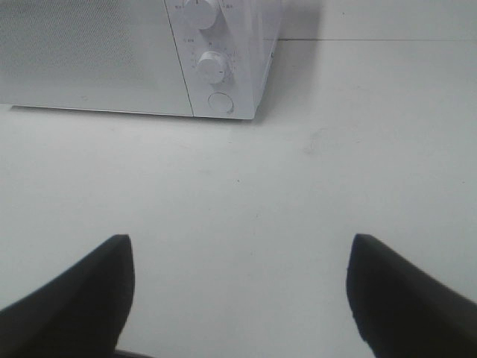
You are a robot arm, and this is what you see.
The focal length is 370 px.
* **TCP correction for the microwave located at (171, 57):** left: 7.7 cm and up: 3.0 cm
